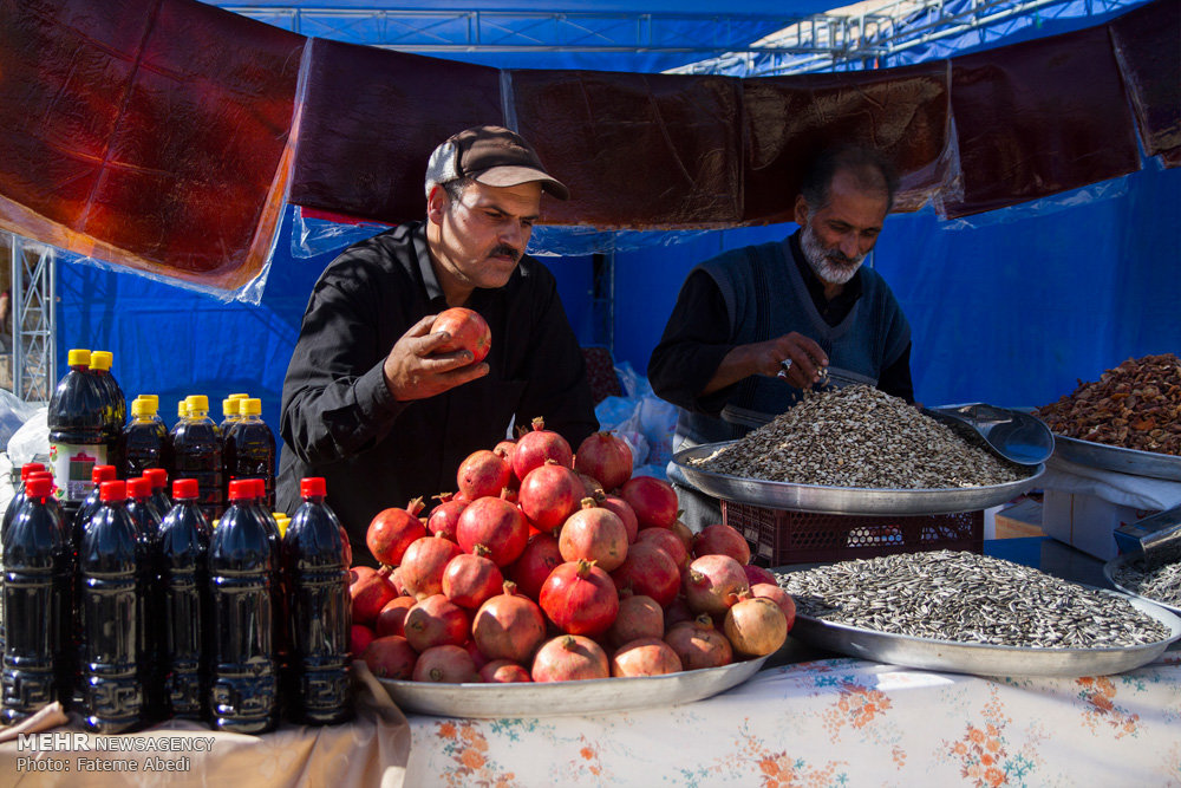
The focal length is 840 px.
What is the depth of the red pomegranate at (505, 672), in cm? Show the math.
Opposite edges: (479, 672), (529, 672)
Real size ≈ 7.9 cm
Apparent size = 529 − 479 = 50 px
Distance = focal length × real size / apparent size = 840 × 7.9 / 50 = 132.7 cm
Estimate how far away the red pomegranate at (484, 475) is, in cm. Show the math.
Opposite edges: (456, 474), (511, 474)
Real size ≈ 10.4 cm
Apparent size = 511 − 456 = 55 px
Distance = focal length × real size / apparent size = 840 × 10.4 / 55 = 158.8 cm
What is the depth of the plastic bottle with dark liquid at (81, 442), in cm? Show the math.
Opposite edges: (68, 351), (78, 507)
Real size ≈ 28.3 cm
Apparent size = √((78 − 68)² + (507 − 351)²) = 156 px
Distance = focal length × real size / apparent size = 840 × 28.3 / 156 = 152.4 cm
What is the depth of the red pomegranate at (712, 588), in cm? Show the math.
Opposite edges: (683, 584), (749, 585)
Real size ≈ 12.1 cm
Apparent size = √((749 − 683)² + (585 − 584)²) = 66 px
Distance = focal length × real size / apparent size = 840 × 12.1 / 66 = 154.0 cm
